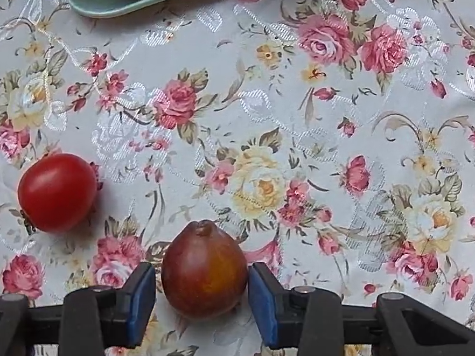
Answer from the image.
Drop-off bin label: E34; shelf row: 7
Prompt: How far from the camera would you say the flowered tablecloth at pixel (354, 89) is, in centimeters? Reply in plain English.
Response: The flowered tablecloth at pixel (354, 89) is at a depth of 18.0 centimetres.

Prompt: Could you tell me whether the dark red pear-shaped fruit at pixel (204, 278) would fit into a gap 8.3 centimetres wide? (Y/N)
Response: Y

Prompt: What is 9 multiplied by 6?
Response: 9 multiplied by 6 is 54.

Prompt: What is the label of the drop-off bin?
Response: The drop-off bin is labelled E34.

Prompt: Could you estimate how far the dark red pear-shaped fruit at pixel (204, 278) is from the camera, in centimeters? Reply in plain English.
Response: Measured from the camera, the dark red pear-shaped fruit at pixel (204, 278) is 14.8 centimetres away.

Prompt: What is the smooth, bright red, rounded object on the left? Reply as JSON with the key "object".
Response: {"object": "tomato"}

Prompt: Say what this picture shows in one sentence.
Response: Your gripper is positioned around a dark reddish-brown fruit on a floral cloth, with a red tomato off to the left.

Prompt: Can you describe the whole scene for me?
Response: A pale cloth printed with pink and yellow roses covers the surface. A red tomato lies on the left, and a dark reddish-brown fruit with a small stem end sits between your two black and blue gripper fingers. The edge of a light green dish shows at the top left.

